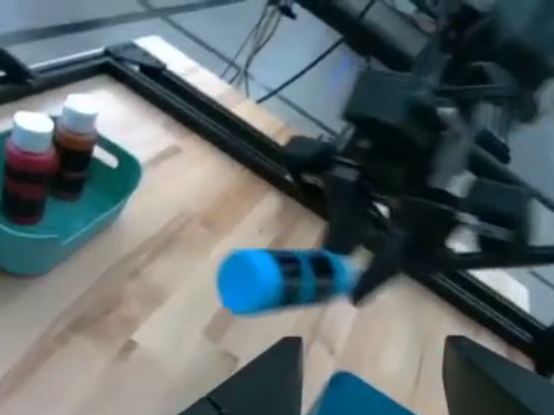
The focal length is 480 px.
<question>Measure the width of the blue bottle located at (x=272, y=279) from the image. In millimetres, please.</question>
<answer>31</answer>
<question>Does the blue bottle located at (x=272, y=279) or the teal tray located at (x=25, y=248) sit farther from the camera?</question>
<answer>teal tray</answer>
